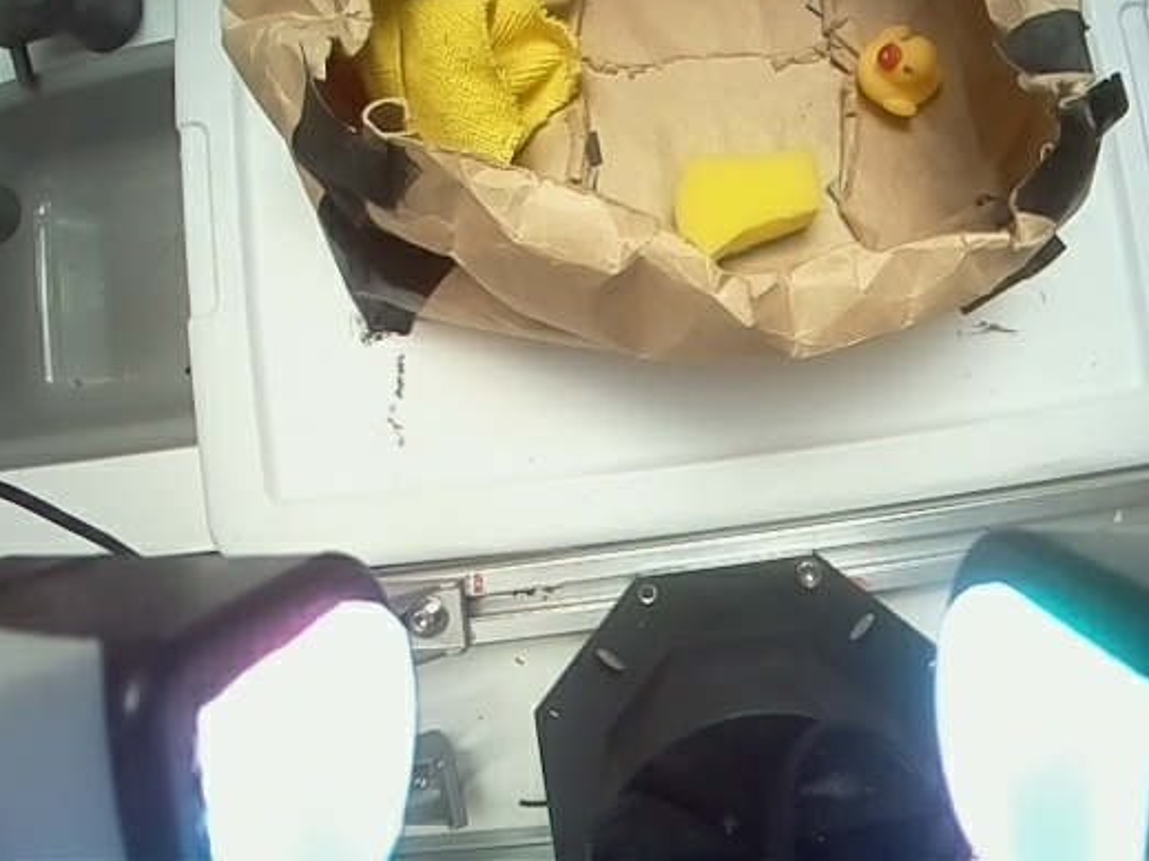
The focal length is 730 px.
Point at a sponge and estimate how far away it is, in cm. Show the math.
Pixel: (749, 202)
Endpoints: (676, 211), (821, 202)
Span in the image = √((821 - 676)² + (211 - 202)²) = 145 px
Real span ≈ 5.4 cm
Depth = focal length × real span / span in the image = 730 × 5.4 / 145 = 27.2 cm
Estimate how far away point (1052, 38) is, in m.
0.191
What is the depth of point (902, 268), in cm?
18.9
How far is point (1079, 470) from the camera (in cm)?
27.7
